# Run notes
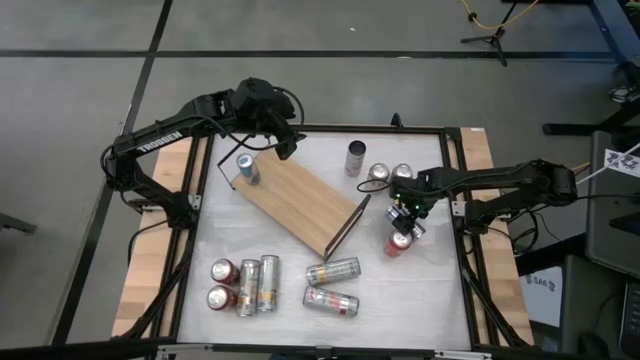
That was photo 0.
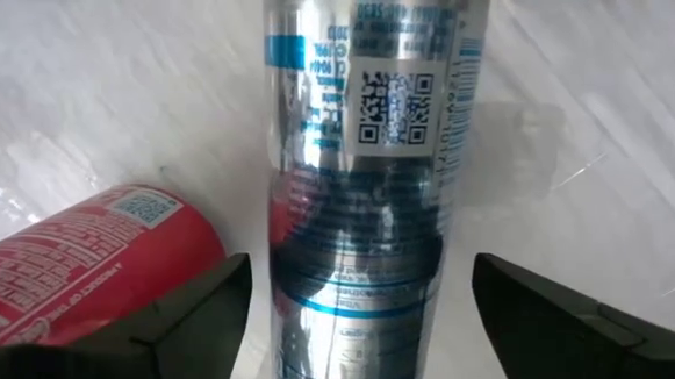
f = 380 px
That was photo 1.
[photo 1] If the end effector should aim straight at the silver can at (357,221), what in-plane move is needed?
left by 0.2 inches, up by 0.9 inches
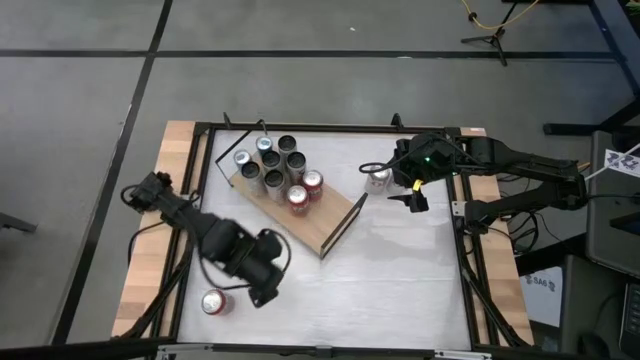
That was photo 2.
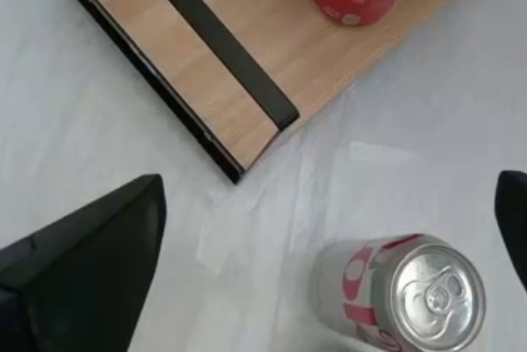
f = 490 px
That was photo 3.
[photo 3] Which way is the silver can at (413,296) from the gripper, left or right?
right
